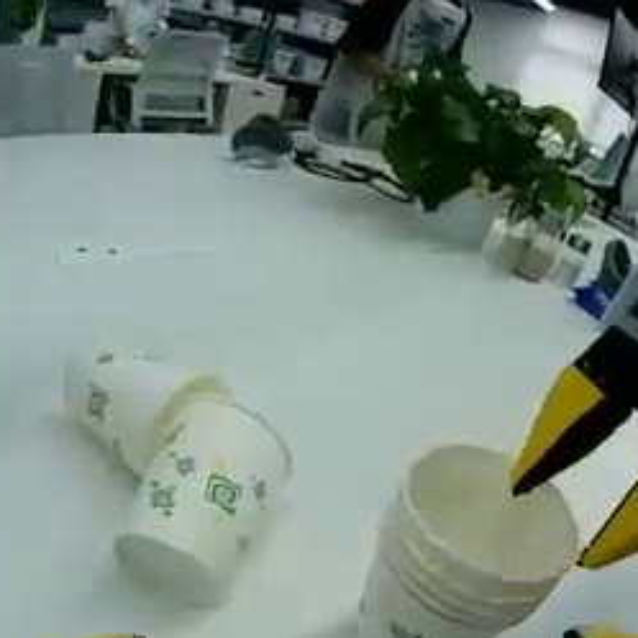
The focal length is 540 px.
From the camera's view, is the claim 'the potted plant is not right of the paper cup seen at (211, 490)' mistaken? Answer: yes
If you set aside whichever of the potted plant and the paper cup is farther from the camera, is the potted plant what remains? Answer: no
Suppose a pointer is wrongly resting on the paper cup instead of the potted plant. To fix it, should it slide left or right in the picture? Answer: right
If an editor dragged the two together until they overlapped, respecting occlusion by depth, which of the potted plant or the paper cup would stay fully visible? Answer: the paper cup
